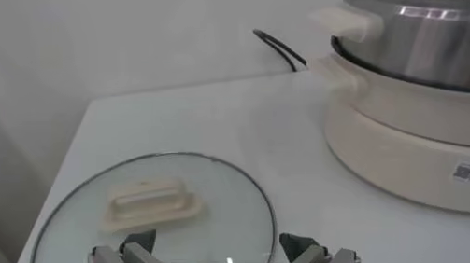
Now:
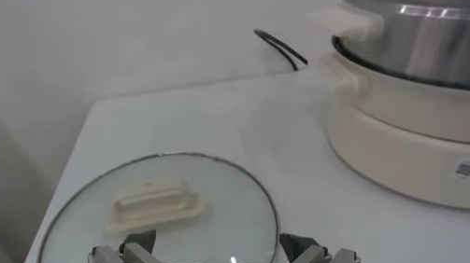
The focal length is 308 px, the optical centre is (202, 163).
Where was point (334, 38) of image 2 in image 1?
[334, 39]
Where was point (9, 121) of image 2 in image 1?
[5, 119]
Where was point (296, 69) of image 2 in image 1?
[295, 70]
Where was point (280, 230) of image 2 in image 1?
[278, 231]
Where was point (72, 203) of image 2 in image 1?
[67, 202]
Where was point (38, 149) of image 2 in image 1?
[34, 147]
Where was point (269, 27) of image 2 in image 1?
[268, 27]
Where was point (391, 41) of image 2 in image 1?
[390, 42]
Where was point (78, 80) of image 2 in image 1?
[75, 78]
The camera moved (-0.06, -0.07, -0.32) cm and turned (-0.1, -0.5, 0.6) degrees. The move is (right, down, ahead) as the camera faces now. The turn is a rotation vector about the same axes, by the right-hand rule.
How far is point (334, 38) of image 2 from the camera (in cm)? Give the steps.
Match in image 1: (334, 39)
Lens distortion: small
Corrected for the turn = (334, 39) rotated by (0.1, 0.5, -0.6) degrees = (336, 37)
Disparity in x = 336 − 334 = 2 px, too small to triangulate
Depth ≈ 39.1 cm
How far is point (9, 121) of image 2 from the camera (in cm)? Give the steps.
Match in image 1: (5, 119)
Lens distortion: small
Corrected for the turn = (5, 119) rotated by (0.1, 0.5, -0.6) degrees = (8, 121)
Disparity in x = 8 − 9 = -1 px, too small to triangulate
Depth ≈ 66.0 cm
